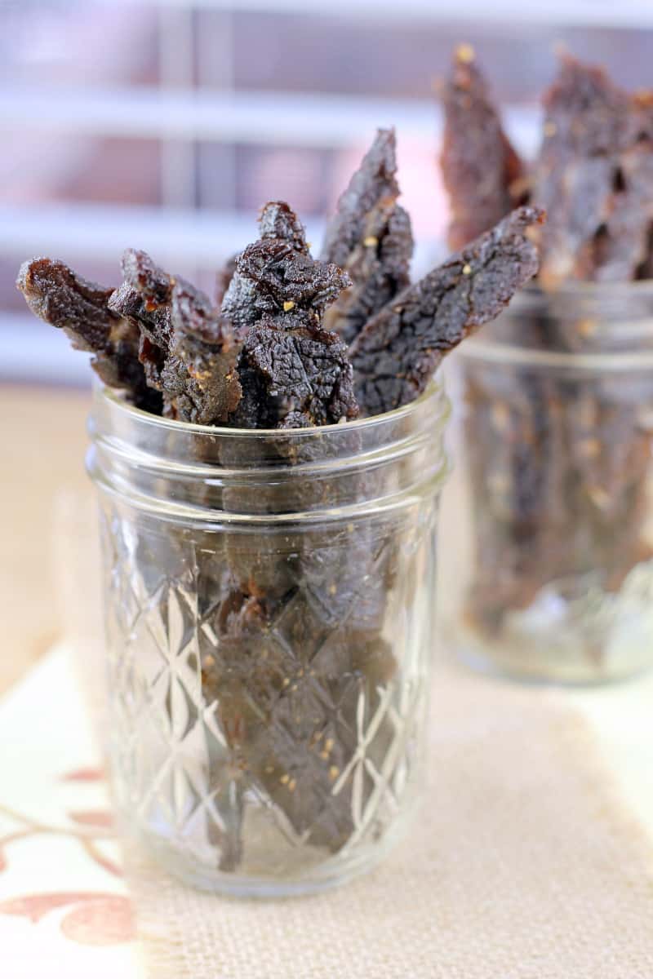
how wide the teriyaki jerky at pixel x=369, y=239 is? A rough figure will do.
2cm
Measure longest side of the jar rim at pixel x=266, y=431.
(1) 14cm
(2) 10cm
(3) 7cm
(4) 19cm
(3) 7cm
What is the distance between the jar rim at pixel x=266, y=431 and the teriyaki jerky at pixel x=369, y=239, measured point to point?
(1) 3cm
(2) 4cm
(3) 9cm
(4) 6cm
(4) 6cm
